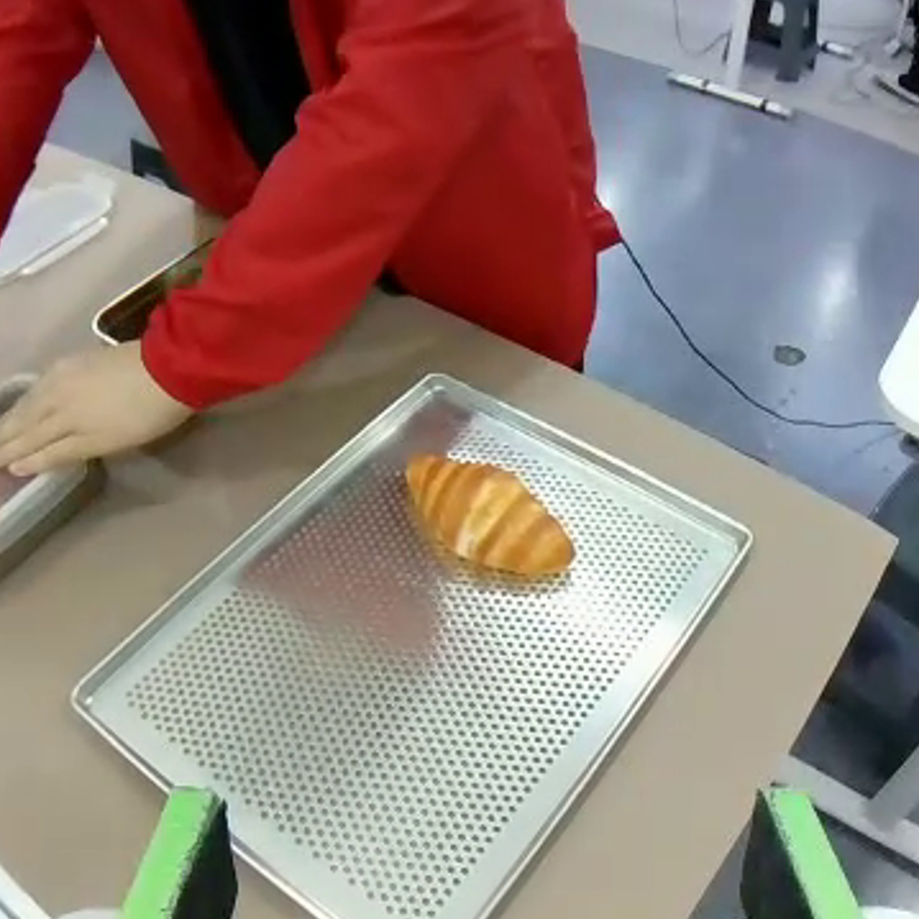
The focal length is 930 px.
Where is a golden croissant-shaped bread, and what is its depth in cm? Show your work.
Position in the image: (479, 513)
Endpoints: (412, 497), (566, 535)
Apparent span = sqrt((566 - 412)**2 + (535 - 497)**2) = 159 px
True span ~ 11.8 cm
Depth = focal length * true span / apparent span = 930 * 11.8 / 159 = 69.0 cm
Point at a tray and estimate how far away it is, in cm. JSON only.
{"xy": [395, 710], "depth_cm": 59.3}
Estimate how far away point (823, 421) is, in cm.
208.1
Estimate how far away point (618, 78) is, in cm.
326.2
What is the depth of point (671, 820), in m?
0.55
